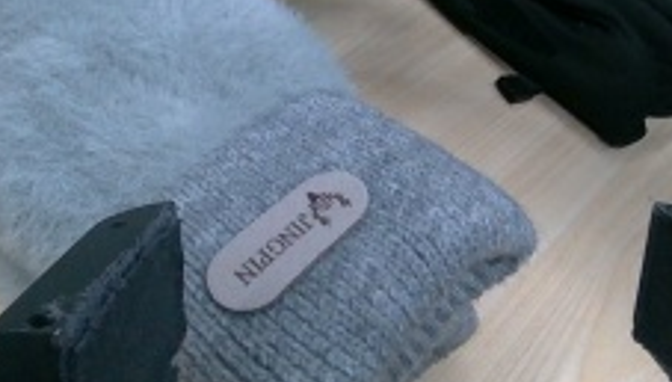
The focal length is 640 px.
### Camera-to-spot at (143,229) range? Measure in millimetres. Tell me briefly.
Roughly 86 mm.

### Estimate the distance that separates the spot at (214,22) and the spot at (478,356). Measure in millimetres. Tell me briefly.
About 121 mm.

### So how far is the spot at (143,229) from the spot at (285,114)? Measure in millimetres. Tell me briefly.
roughly 73 mm

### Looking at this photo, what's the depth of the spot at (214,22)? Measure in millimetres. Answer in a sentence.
The spot at (214,22) sits about 166 mm away.

